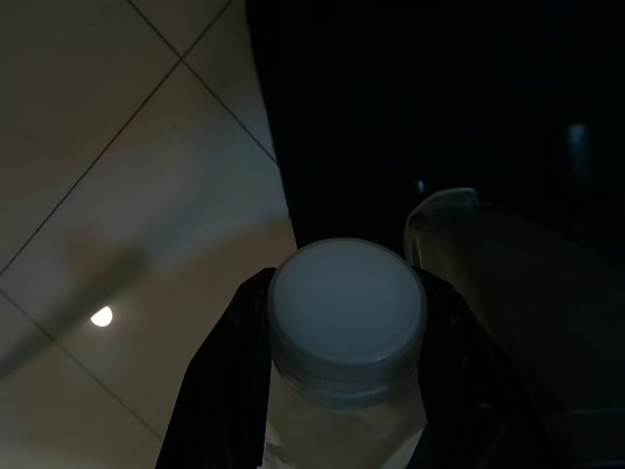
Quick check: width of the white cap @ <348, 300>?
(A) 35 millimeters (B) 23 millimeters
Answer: A
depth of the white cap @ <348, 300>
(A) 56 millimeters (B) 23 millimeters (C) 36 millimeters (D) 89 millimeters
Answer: D
